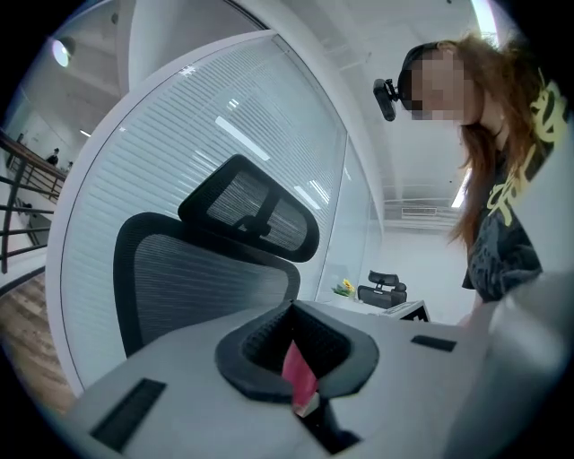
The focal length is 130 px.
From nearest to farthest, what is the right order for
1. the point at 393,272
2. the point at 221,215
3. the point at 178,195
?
the point at 221,215 < the point at 178,195 < the point at 393,272

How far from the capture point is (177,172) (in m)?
0.288

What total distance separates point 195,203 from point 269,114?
1.852ft

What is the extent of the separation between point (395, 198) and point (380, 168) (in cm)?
119.9

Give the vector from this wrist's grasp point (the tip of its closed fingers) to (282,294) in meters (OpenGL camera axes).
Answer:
(-0.029, -0.175, -0.345)

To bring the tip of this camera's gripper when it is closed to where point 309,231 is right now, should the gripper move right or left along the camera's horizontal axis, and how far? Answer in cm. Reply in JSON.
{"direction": "right", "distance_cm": 5.4}

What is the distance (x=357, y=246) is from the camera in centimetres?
140.2

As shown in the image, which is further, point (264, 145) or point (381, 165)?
point (381, 165)

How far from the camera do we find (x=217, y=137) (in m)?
0.355

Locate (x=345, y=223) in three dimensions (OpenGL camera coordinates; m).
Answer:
(0.480, 0.059, -1.091)

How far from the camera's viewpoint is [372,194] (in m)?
1.931

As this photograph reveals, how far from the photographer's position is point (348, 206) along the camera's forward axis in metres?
1.129

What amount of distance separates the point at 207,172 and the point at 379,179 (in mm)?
3328

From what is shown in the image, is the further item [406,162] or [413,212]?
[413,212]

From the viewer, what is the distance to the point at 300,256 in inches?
16.02

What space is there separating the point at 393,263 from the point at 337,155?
352.9 centimetres

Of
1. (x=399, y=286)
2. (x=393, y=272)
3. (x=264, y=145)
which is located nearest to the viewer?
(x=264, y=145)

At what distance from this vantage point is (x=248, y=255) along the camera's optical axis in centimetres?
37.3

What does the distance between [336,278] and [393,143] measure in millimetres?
2613

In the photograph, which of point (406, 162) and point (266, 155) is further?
point (406, 162)

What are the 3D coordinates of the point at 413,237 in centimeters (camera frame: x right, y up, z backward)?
(346.7, -18.3, -299.6)

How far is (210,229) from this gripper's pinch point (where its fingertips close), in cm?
21.8

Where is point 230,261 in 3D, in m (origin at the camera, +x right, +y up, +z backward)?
(-0.150, -0.079, -0.325)

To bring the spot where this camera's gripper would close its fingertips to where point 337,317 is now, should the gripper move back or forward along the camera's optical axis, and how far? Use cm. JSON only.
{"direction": "back", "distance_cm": 3.3}

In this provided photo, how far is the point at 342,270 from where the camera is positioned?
1098mm

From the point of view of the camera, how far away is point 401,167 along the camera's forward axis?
2.194 metres

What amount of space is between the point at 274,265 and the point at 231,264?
0.515 feet
